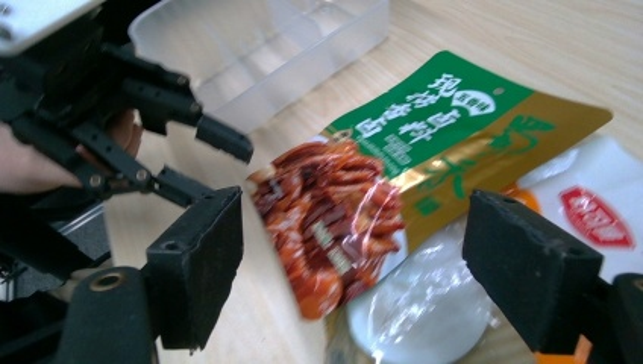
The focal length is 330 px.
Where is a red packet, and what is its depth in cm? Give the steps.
Location: (334, 213)
Endpoints: (278, 253), (527, 88)
Apparent size = √((527 − 278)² + (253 − 88)²) = 299 px
True size ≈ 22.3 cm
Depth = focal length × true size ÷ apparent size = 330 × 22.3 ÷ 299 = 24.6 cm
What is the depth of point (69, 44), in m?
0.17
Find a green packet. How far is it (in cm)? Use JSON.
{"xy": [446, 114], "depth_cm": 26.4}
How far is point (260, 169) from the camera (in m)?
0.31
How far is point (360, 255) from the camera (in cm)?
20.5
